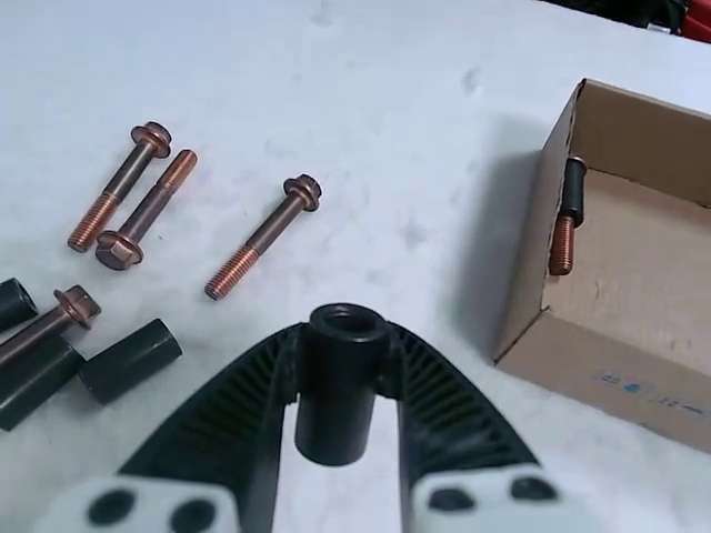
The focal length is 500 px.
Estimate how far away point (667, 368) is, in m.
0.178
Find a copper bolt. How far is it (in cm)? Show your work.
Pixel: (302, 189)
Opposite edges: (205, 285), (315, 181)
Span in pixels = √((315 − 205)² + (285 − 181)²) = 151 px
Real span ≈ 7.2 cm
Depth = focal length × real span ÷ span in pixels = 500 × 7.2 ÷ 151 = 23.8 cm
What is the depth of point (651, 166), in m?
0.288
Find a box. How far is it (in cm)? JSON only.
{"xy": [613, 335], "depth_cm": 17.8}
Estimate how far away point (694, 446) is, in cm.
21.3
